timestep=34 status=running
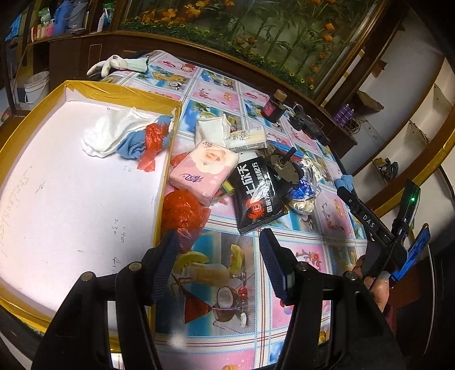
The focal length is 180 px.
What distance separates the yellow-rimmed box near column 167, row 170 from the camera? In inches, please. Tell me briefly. Estimated at 7.1 inches.
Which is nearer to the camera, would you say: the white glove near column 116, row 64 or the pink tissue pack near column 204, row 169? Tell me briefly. The pink tissue pack is closer.
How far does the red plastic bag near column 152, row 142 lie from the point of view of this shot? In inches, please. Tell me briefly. The depth is 7.7 inches.
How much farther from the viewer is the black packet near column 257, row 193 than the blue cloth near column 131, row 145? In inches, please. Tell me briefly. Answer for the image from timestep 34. Looks like 1.1 inches.
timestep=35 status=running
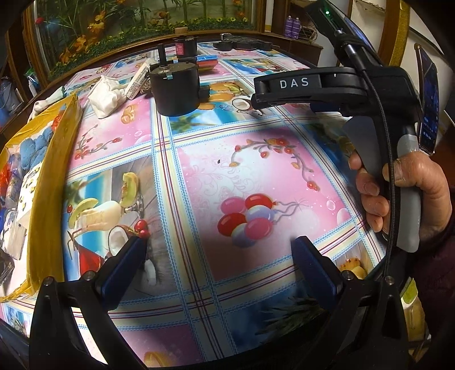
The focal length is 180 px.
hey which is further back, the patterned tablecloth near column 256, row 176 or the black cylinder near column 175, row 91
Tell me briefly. The black cylinder is further away.
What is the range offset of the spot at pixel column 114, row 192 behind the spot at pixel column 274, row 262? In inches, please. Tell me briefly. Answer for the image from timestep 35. 1.2 inches.
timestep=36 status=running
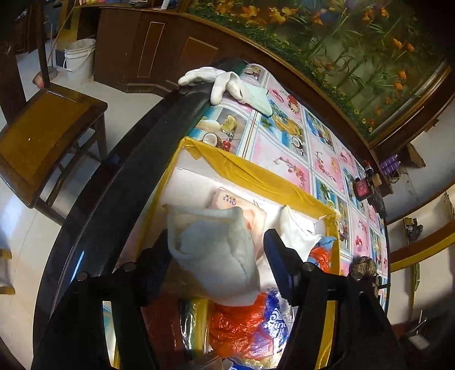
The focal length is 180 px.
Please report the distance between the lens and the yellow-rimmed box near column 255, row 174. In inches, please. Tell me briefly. That's 6.6 inches.
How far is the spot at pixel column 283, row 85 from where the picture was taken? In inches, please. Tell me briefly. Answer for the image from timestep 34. The camera is 43.8 inches from the spot at pixel column 283, row 85.
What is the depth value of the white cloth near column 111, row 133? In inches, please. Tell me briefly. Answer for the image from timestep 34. Roughly 7.0 inches.
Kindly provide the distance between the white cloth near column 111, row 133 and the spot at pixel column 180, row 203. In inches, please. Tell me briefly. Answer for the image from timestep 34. I'd say 4.9 inches.
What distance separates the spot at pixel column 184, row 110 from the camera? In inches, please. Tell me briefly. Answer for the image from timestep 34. Depth: 12.6 inches.
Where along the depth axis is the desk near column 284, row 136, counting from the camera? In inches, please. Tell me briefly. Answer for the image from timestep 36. I'd estimate 12.1 inches.
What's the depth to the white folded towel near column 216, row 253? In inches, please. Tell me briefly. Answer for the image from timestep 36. Around 3.5 inches.
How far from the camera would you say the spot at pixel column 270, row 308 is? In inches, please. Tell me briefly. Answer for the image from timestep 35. It's roughly 3.4 inches from the lens.
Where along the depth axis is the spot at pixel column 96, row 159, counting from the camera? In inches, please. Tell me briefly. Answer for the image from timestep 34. 6.9 inches.
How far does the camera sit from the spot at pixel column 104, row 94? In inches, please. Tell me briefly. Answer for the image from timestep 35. About 7.2 inches.
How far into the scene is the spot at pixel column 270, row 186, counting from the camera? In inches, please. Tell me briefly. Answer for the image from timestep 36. Maybe 7.0 inches.
